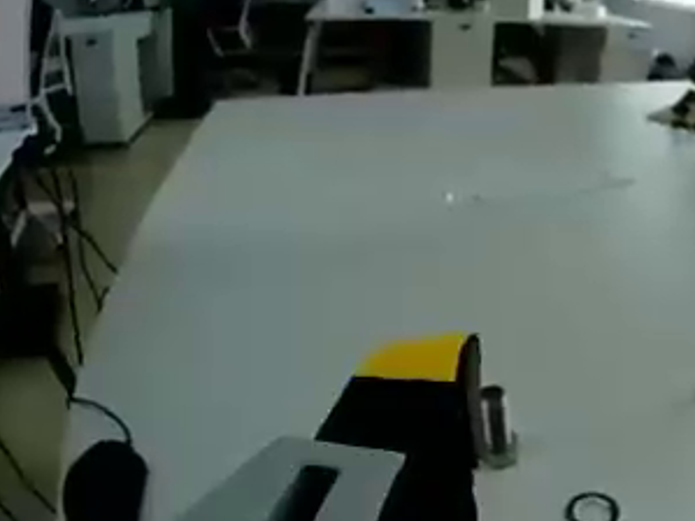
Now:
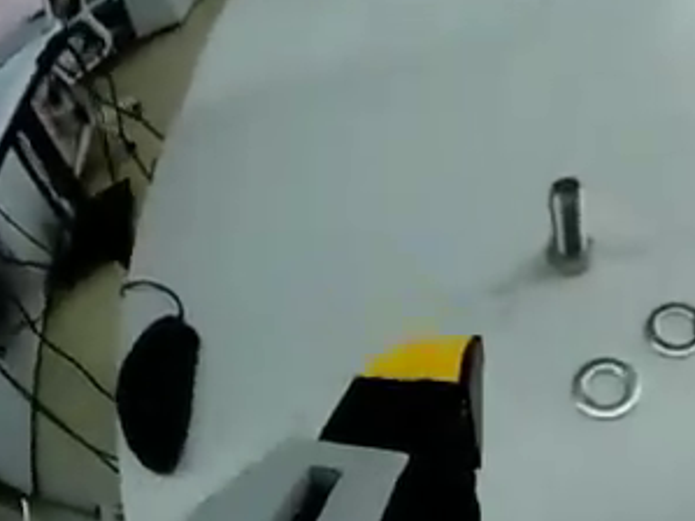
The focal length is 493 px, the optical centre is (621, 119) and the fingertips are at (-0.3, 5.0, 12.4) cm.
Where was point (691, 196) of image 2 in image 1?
[606, 401]
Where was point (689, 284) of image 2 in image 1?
[603, 476]
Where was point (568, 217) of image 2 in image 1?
[494, 418]
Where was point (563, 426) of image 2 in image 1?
out of view
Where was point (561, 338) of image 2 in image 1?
[490, 518]
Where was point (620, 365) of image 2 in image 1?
out of view
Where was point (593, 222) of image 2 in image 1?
[515, 420]
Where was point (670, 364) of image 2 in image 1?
out of view
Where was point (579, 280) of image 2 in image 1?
[506, 472]
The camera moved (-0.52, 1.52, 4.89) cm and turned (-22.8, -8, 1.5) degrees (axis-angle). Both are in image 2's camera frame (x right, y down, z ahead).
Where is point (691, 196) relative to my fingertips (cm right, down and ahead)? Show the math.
In image 1: (606, 401)
Lens distortion: too large to triangulate
Estimated depth ≈ 34.3 cm
Right of the camera ≈ 5.0 cm
Down from the camera ≈ 5.5 cm
Offset = (right, down, depth) - fingertips = (5.0, 5.5, 34.3) - (-0.3, 5.0, 12.4) = (5.3, 0.5, 21.9) cm
Between the fingers? no
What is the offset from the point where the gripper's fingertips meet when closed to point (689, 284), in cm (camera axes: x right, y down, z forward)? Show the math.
In image 1: (603, 476)
Lens distortion: too large to triangulate
Estimated depth ≈ 28.7 cm
Right of the camera ≈ 4.2 cm
Down from the camera ≈ 10.1 cm
Offset = (right, down, depth) - fingertips = (4.2, 10.1, 28.7) - (-0.3, 5.0, 12.4) = (4.5, 5.1, 16.3) cm
Between the fingers? no
